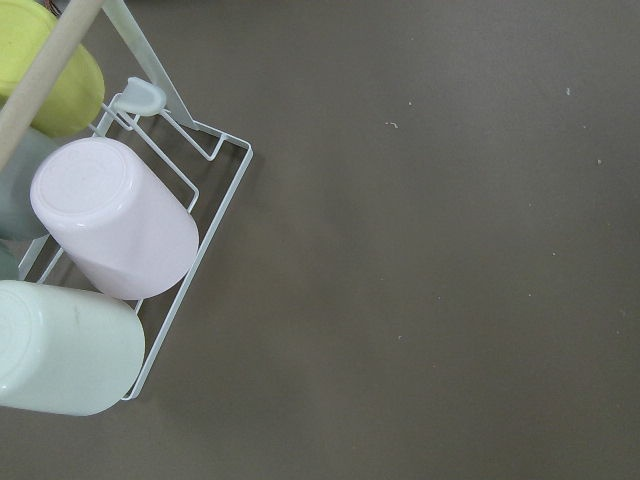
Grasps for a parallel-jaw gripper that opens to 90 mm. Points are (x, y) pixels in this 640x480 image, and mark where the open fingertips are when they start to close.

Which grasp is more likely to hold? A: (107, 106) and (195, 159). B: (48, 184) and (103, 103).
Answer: A

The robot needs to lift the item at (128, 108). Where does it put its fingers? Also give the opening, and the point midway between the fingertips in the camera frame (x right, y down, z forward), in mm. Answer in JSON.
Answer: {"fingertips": [[122, 150], [192, 105]], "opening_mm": 49, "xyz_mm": [-96, -68, 275]}

